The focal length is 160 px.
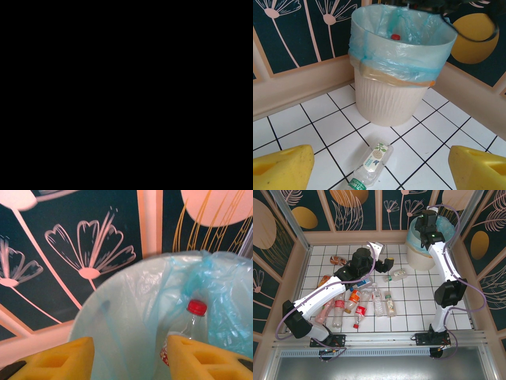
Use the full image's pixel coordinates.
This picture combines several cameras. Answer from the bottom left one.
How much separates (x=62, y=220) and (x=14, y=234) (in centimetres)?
7.6

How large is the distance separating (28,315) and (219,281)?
393 mm

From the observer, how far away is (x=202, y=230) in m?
0.32

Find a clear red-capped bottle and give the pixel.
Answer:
[194, 324]

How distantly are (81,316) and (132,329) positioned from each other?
0.11 m

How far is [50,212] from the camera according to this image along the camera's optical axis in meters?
0.23

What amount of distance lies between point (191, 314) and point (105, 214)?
8.65 inches

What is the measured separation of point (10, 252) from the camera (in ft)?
0.83

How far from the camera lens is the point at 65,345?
7.7 centimetres

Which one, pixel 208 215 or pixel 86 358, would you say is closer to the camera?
pixel 86 358

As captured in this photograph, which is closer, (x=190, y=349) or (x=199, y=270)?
(x=190, y=349)

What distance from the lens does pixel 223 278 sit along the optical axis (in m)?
0.21

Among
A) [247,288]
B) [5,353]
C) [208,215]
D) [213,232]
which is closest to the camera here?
[247,288]

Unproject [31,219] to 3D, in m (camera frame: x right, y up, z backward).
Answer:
(-0.140, 0.099, -0.227)

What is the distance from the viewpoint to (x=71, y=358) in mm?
66

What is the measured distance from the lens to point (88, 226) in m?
0.26

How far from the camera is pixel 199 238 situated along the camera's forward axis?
331 millimetres

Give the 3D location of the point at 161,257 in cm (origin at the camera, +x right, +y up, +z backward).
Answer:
(5.4, 4.5, -23.5)
